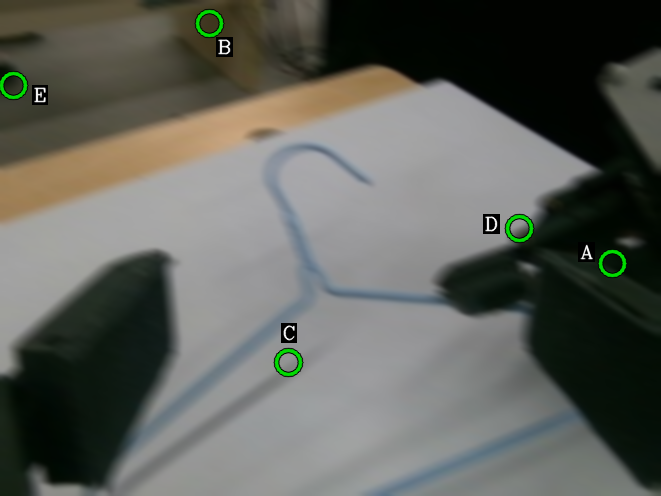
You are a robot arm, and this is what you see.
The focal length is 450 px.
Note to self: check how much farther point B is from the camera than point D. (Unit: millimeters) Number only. 1251
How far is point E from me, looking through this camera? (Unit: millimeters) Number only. 1450
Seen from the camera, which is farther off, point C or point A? point C
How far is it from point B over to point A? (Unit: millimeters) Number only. 1768
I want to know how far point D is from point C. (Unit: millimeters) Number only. 238
